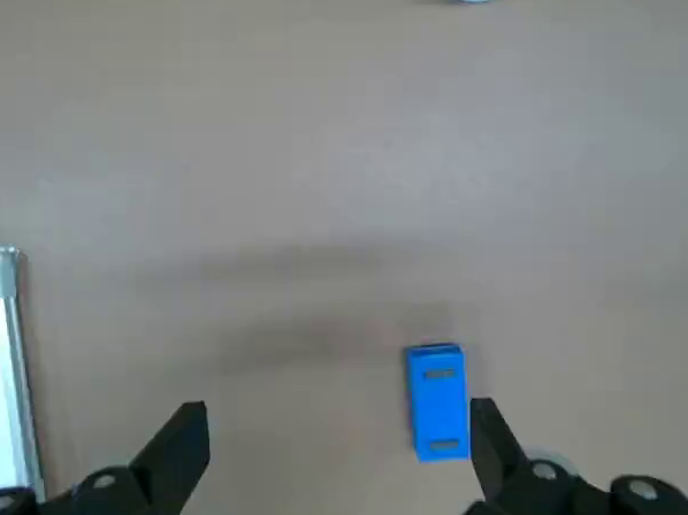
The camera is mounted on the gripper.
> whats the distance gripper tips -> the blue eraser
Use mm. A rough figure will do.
293 mm
